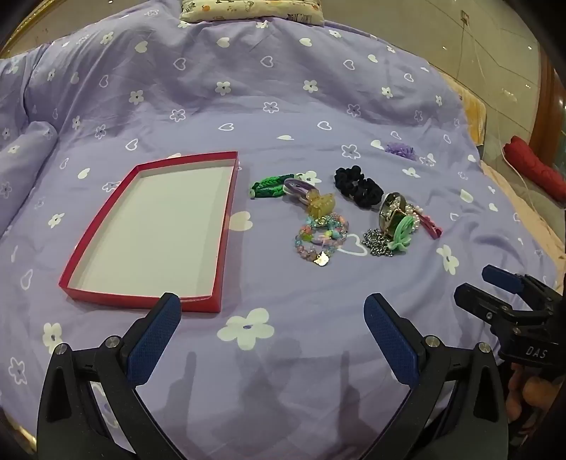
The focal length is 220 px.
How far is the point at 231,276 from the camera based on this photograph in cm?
21.1

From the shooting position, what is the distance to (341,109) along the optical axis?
0.539m

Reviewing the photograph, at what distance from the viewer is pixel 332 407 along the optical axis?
111 millimetres

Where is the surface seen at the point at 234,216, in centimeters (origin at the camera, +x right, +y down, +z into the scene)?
(-5.1, -2.1, 28.0)

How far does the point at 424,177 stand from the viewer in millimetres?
376

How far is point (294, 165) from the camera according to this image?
1.229 feet

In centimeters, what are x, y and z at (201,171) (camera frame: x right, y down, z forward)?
(-13.0, -11.1, 37.1)

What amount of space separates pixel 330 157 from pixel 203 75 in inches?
15.69

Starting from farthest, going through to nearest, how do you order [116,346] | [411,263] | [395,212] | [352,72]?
[352,72] > [395,212] > [411,263] > [116,346]

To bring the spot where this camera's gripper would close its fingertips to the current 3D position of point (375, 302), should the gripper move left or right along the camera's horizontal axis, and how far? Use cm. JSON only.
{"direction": "right", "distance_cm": 5.0}

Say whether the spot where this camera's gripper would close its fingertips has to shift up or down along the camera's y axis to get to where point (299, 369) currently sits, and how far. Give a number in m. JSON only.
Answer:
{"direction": "down", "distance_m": 0.060}

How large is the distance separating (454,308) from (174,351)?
0.272 metres

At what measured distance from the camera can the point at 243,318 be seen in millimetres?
164

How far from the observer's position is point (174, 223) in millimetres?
274

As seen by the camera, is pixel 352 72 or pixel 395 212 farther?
pixel 352 72

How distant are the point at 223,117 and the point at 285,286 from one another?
0.462m

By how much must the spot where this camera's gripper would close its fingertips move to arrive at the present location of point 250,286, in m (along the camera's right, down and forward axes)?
(-0.021, 0.015, 0.072)

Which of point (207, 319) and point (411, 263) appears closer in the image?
point (207, 319)

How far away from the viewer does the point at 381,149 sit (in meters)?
0.472

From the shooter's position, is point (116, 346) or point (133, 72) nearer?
point (116, 346)

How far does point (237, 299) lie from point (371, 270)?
0.141 metres

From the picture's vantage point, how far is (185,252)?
0.236 metres

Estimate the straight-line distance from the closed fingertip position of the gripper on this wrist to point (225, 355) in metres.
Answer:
0.062

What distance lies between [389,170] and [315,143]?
16.3 centimetres

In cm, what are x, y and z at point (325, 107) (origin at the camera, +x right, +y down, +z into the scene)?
(14.8, -35.7, 53.5)

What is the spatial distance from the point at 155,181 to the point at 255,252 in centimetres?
26.0

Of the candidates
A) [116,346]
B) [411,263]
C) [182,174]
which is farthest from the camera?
[182,174]
